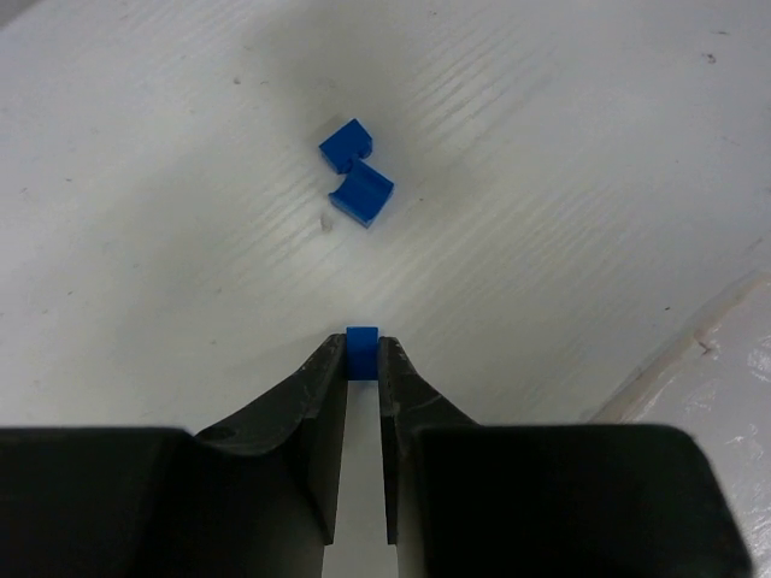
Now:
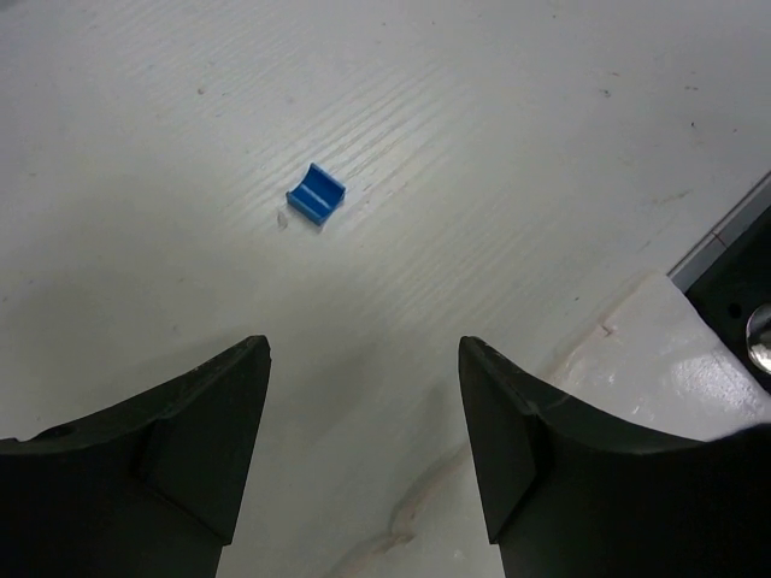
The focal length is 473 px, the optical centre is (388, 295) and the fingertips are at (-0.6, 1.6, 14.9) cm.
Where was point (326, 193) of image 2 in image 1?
[373, 191]
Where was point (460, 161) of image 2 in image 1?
[530, 147]
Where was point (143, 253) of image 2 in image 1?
[181, 262]
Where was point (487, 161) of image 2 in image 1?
[562, 146]
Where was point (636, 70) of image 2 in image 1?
[752, 26]
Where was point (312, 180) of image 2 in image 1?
[357, 177]
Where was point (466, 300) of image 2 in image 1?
[533, 310]
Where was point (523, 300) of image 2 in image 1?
[601, 310]
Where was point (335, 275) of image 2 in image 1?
[385, 282]
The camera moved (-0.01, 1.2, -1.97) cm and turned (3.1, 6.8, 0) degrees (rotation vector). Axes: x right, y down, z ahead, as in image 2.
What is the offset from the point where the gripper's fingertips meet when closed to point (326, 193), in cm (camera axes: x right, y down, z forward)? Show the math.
Match in image 1: (373, 191)
Lens distortion: small
Corrected for the turn = (373, 191) rotated by (-3.1, -6.8, 0) degrees = (317, 217)
Parallax in y = 217 - 193 = 24 px
Pixels from centre = 217 - 295 = -78 px
Depth = (focal length · move down - pixels from centre · move ahead) / parallax = (473 · 1.2 - (-78) · (-1.97)) / 24 = (567.6 - 153.66) / 24 = 413.94 / 24 = 17.2 cm
Right of the camera = (x - centre x) · depth / focal length = (326 - 388) · 17.2 / 473 = -2.3 cm
Down from the camera = (y - centre y) · depth / focal length = (193 - 295) · 17.2 / 473 = -3.7 cm
From the fingertips = (right, down, depth) - fingertips = (-2.3, -3.7, 17.2) - (-0.6, 1.6, 14.9) = (-1.7, -5.3, 2.3) cm
Would closing now pinch that exact spot? no
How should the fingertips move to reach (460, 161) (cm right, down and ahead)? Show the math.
Match in image 1: (530, 147)
Lens distortion: small
Corrected for the turn = (530, 147) rotated by (-3.1, -6.8, 0) degrees = (469, 178)
Parallax in y = 178 - 161 = 17 px
Pixels from centre = 178 - 295 = -117 px
Depth = (focal length · move down - pixels from centre · move ahead) / parallax = (473 · 1.2 - (-117) · (-1.97)) / 17 = (567.6 - 230.49) / 17 = 337.11 / 17 = 19.8 cm
Right of the camera = (x - centre x) · depth / focal length = (460 - 388) · 19.8 / 473 = 3.0 cm
Down from the camera = (y - centre y) · depth / focal length = (161 - 295) · 19.8 / 473 = -5.6 cm
From the fingertips = (right, down, depth) - fingertips = (3.0, -5.6, 19.8) - (-0.6, 1.6, 14.9) = (3.6, -7.2, 4.9) cm
Would closing now pinch that exact spot? no
